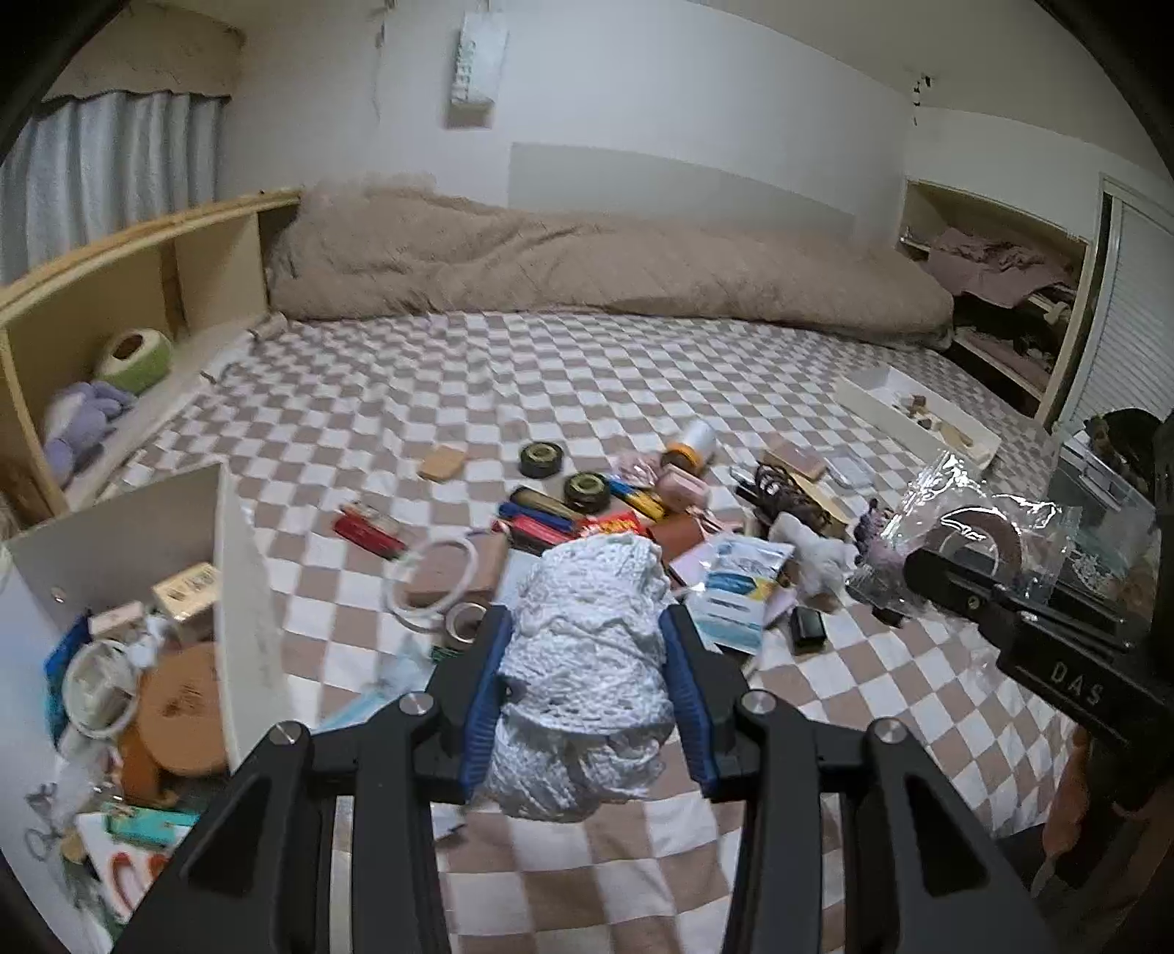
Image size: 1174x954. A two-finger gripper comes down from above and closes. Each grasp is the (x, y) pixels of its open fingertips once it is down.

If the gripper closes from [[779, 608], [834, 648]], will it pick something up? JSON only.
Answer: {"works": false, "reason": "blocked"}

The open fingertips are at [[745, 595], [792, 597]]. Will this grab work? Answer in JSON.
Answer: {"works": false, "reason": "misses"}

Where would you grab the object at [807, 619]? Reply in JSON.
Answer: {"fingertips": [[782, 633], [830, 629]]}

